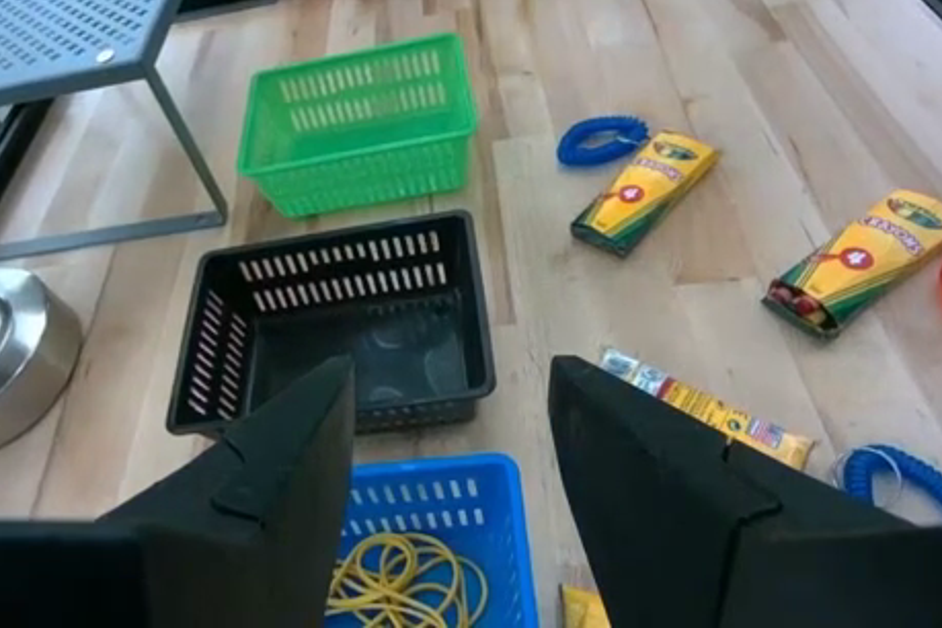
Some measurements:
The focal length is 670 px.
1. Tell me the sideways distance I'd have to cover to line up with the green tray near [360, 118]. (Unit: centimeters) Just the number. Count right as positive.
-3.8
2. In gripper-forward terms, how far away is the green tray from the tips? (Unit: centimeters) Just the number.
41.1
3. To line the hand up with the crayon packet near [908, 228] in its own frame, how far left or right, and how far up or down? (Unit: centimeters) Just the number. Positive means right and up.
[25.1, -4.2]
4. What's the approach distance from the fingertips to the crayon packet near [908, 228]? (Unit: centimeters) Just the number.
22.7
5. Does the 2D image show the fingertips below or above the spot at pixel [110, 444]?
above
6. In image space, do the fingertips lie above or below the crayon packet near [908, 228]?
below
